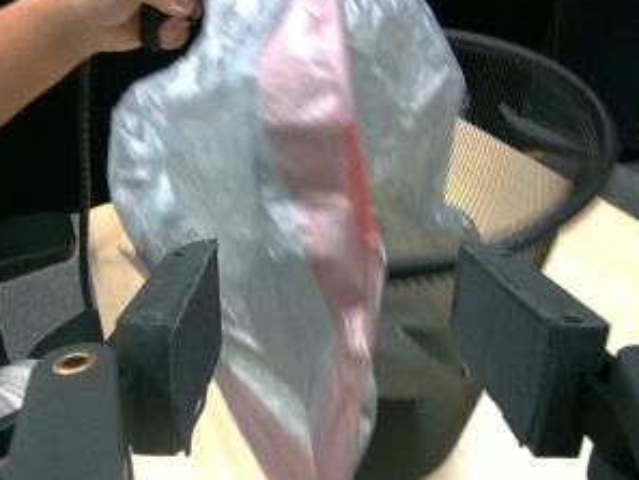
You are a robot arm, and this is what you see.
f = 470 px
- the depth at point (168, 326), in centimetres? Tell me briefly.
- That's 7cm.
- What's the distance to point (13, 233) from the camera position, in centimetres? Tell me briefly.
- Roughly 50cm from the viewpoint.
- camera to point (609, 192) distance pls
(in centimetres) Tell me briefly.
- Approximately 164cm.
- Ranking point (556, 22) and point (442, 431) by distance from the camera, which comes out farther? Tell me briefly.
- I'd go with point (556, 22).
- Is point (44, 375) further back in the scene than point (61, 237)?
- no
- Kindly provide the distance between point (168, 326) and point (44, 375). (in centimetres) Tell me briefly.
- That's roughly 2cm.
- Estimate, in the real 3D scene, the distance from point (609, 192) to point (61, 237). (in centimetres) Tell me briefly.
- Roughly 172cm in a straight line.
